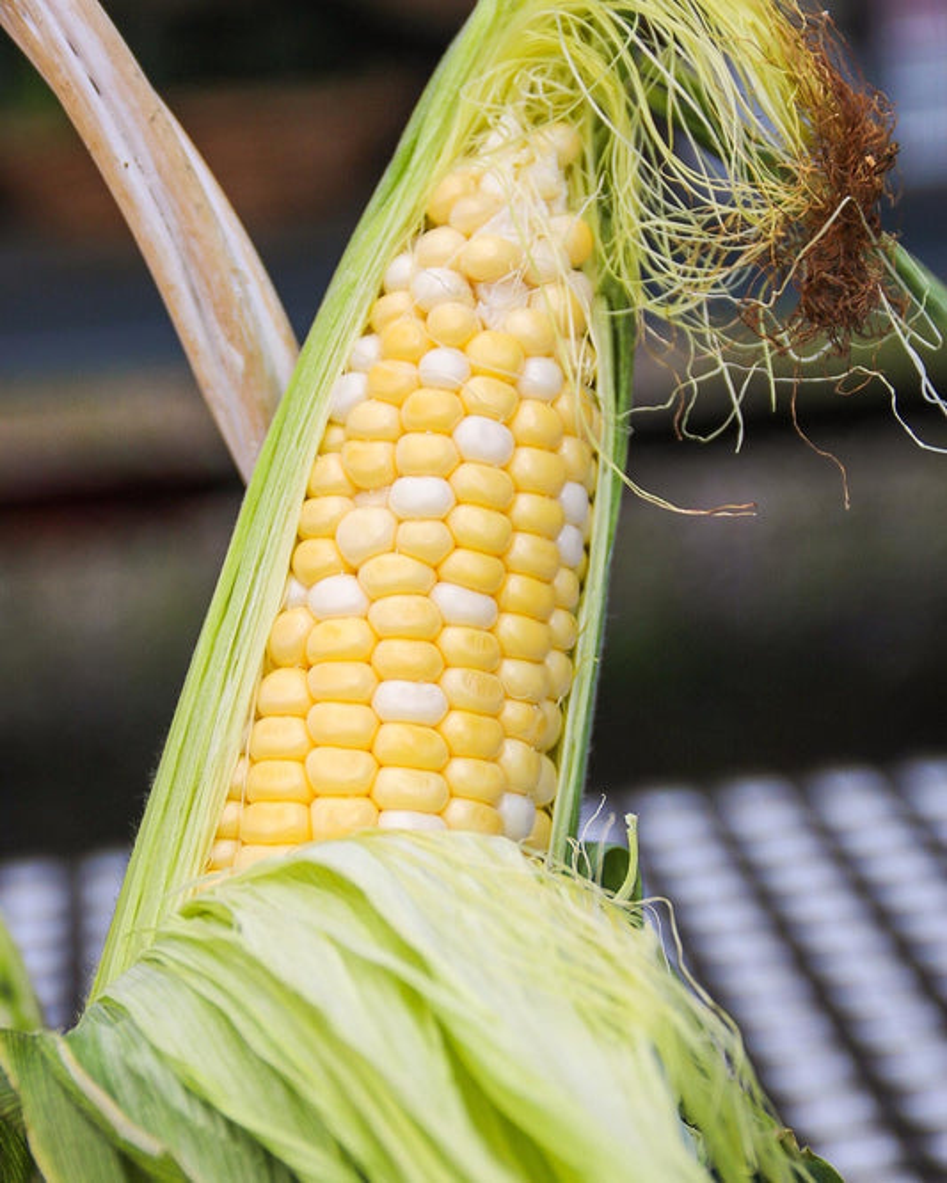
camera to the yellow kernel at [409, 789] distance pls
About 26.0 cm.
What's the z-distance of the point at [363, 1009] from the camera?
About 21.6 cm.
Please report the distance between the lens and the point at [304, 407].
About 28.1 cm.
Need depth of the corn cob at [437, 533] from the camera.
About 27.1 cm.
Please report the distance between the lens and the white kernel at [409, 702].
About 26.4 cm.
